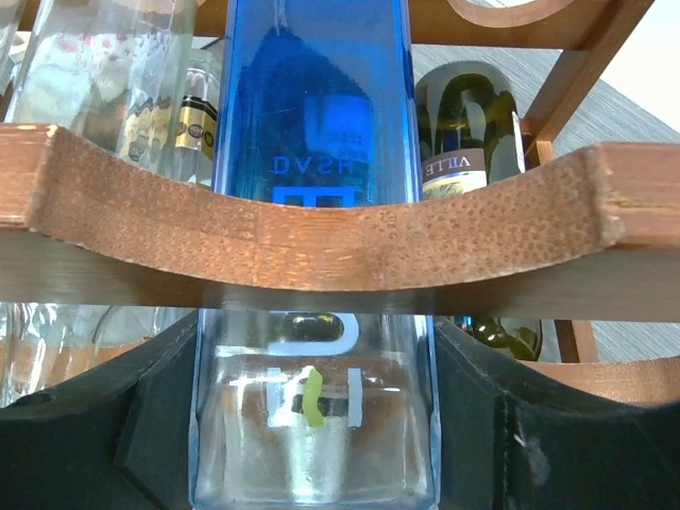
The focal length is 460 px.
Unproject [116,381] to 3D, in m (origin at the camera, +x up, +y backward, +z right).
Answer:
(-0.023, -0.082, -0.041)

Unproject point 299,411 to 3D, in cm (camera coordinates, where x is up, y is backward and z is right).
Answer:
(-3.6, -10.4, -0.9)

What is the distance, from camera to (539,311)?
8.4 cm

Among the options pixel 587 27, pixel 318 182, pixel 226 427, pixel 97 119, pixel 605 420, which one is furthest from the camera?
pixel 587 27

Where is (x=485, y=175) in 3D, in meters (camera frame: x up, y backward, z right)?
(0.046, -0.271, 0.084)

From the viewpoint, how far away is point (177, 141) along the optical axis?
25.3 cm

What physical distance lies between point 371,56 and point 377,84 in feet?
0.04

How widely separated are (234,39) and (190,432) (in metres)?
0.12

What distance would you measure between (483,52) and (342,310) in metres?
0.43

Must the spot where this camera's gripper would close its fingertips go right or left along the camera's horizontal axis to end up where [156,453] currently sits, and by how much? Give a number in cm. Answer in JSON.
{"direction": "left", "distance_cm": 2.9}

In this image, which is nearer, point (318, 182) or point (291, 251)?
point (291, 251)

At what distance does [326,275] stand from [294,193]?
0.189ft

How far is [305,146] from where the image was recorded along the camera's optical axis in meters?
0.13

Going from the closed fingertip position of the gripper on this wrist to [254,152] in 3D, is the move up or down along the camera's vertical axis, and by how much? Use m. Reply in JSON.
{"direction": "up", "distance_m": 0.049}

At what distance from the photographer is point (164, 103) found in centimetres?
22.2

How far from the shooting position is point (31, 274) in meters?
0.07

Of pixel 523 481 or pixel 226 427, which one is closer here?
pixel 523 481

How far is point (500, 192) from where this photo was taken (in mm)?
69

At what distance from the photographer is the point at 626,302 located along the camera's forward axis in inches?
3.00

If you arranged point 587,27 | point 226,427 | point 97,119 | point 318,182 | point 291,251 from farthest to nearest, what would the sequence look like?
point 587,27, point 97,119, point 318,182, point 226,427, point 291,251

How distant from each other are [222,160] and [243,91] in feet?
0.08

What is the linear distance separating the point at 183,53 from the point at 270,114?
0.13m

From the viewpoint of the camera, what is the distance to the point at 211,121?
0.894ft

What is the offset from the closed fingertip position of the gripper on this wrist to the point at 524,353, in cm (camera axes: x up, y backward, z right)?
(-3.5, -10.8, 11.0)

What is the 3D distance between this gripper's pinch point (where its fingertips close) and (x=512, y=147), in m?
0.20

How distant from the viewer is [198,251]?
0.227ft
